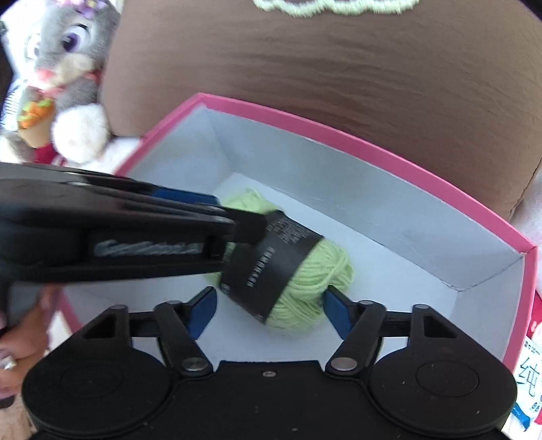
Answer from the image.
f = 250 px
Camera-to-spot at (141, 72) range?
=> 25.1 cm
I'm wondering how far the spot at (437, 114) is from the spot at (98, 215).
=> 18.4 cm
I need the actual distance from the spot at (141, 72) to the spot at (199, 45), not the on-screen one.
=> 12.0 cm
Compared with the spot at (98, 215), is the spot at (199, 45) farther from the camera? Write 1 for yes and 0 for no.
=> 1
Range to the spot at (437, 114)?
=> 12.4 cm
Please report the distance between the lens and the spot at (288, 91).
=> 17.6 cm
